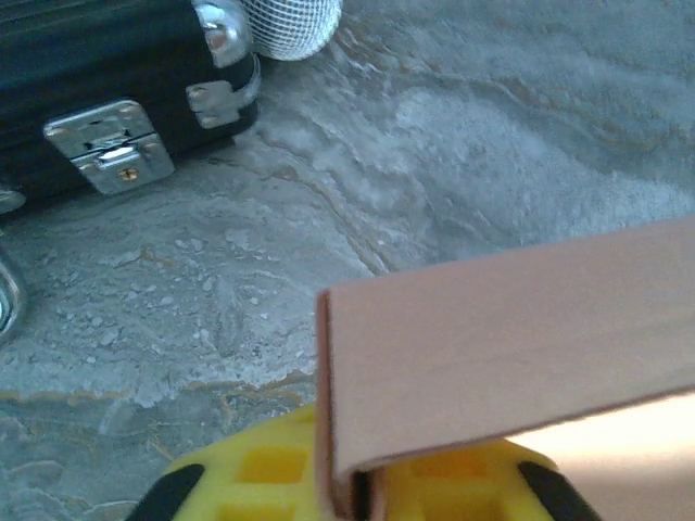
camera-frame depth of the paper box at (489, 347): 3 inches
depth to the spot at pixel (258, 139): 7 inches
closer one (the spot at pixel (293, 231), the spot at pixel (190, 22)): The spot at pixel (190, 22)
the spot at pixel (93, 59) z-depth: 4 inches
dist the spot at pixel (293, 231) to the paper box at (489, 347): 5 inches
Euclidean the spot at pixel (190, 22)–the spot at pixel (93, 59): 1 inch
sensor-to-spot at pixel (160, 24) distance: 5 inches
